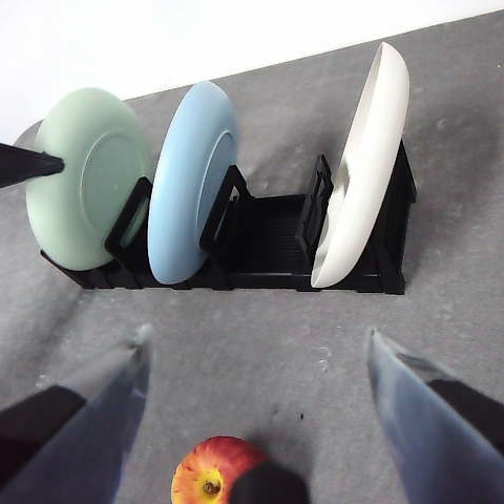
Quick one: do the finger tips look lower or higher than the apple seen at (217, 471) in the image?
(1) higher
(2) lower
1
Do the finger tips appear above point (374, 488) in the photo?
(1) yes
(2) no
1
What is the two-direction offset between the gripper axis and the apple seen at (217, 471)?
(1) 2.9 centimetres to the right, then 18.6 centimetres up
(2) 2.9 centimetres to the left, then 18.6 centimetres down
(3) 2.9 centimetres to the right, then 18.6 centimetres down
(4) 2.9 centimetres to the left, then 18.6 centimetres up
2
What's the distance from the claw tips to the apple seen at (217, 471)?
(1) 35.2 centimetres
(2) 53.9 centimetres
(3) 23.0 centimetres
3
